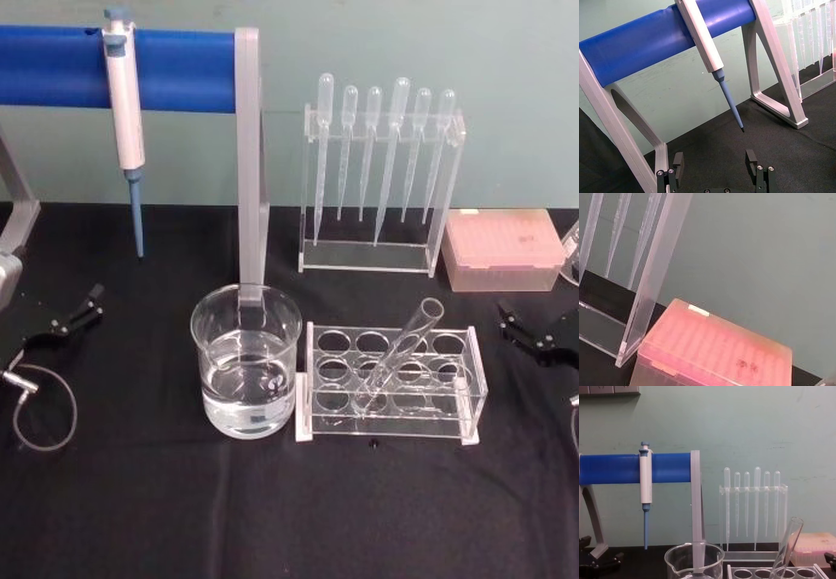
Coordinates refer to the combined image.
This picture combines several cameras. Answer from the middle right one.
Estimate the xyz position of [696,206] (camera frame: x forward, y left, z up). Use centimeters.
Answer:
(67.9, 2.2, 15.1)

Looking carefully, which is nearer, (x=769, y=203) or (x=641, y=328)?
(x=641, y=328)

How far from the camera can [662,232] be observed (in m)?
0.270

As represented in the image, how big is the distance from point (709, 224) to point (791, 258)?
157mm

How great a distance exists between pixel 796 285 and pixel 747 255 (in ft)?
0.344

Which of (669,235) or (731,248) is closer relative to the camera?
(669,235)

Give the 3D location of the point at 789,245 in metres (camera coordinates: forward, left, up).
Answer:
(0.662, -0.140, 0.077)

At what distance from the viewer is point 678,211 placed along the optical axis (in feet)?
0.919

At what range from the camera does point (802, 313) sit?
71.1cm

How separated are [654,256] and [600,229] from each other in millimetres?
499

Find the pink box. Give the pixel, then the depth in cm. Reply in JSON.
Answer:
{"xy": [711, 369], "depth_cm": 26.4}

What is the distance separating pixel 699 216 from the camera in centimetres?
68.3

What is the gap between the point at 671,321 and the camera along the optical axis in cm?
30.2

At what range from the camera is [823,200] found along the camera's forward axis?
61.9 centimetres

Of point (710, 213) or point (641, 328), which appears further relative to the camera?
point (710, 213)

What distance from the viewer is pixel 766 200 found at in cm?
64.1

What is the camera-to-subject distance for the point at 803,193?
0.622 metres

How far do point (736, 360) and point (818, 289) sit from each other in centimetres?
43.9
